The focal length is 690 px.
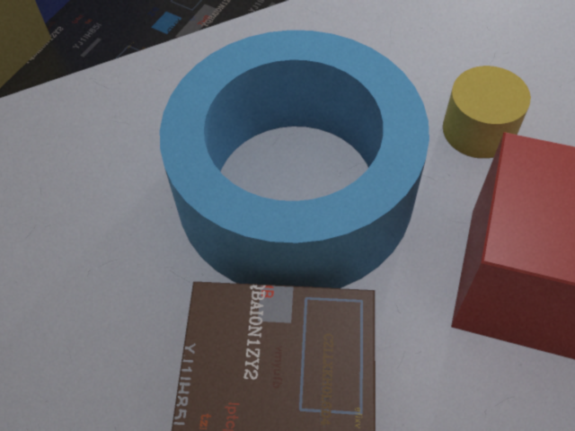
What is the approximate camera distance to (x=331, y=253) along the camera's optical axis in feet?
0.897

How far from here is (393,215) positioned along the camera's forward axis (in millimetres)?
276

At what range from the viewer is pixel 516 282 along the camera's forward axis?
246mm

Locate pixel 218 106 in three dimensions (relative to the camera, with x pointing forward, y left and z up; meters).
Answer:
(0.308, 0.031, 0.049)

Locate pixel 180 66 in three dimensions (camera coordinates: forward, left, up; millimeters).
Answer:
(376, 59, 82)

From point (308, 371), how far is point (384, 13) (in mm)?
226

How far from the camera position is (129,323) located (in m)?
0.297

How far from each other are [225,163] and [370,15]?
129 mm

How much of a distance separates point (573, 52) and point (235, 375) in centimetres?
25.6

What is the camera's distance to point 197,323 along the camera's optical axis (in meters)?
0.268

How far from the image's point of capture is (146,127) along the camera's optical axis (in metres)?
0.354

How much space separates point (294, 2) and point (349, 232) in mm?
190

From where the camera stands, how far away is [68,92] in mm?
368

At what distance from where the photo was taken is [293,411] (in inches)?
9.81

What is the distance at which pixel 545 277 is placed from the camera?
0.239m

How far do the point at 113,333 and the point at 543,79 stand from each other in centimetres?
25.2

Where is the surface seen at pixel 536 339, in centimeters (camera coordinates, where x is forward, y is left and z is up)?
(27.9, -10.0, -5.0)

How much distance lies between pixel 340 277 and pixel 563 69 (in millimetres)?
177
